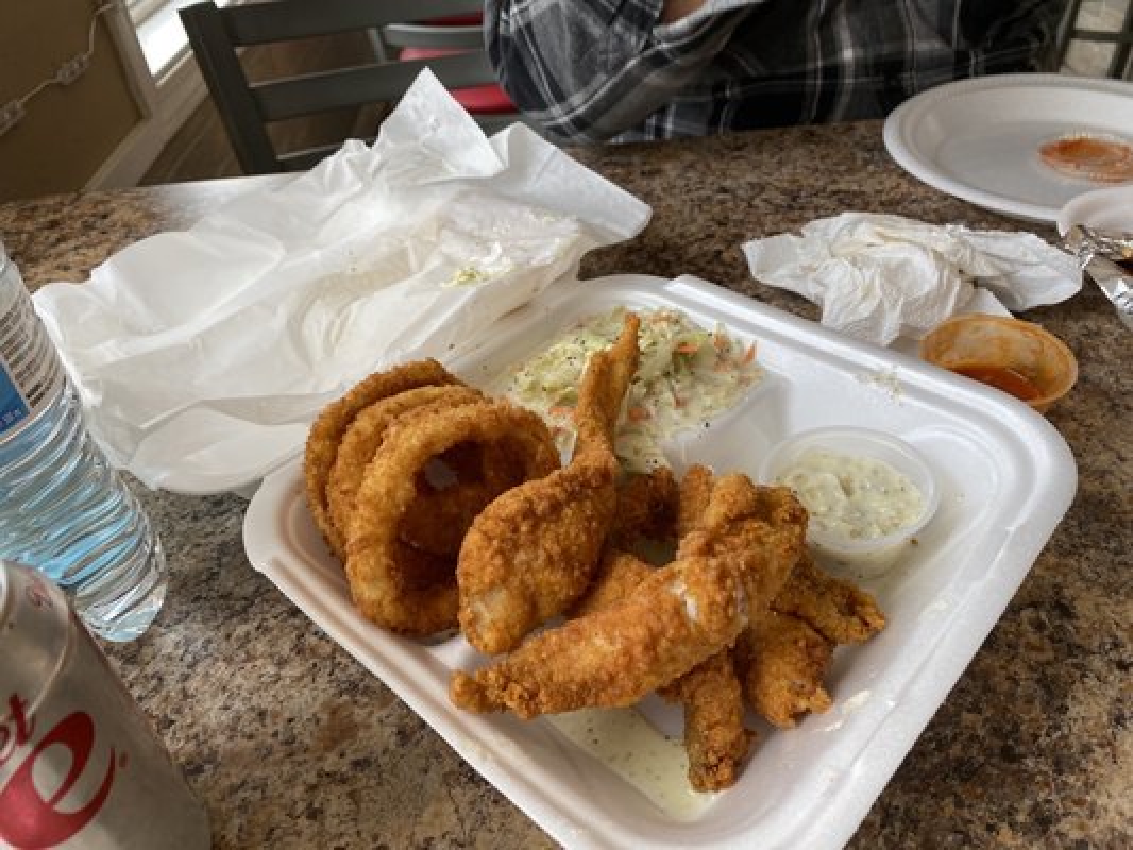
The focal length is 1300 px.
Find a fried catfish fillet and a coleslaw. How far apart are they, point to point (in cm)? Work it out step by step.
Fried catfish fillet: pixel (653, 615), depth ≈ 39.4 cm
Coleslaw: pixel (655, 389), depth ≈ 53.7 cm
Gap in the image plane ≈ 7.3 cm
Depth gap = 53.7 - 39.4 = 14.3 cm
Distance = √(gap in the image plane² + depth gap²) = √(7.3² + 14.3²) = 16.1 cm
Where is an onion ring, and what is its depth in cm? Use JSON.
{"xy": [400, 496], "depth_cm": 44.4}
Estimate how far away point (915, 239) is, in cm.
58.6
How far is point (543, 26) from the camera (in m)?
0.73
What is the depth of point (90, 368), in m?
0.52
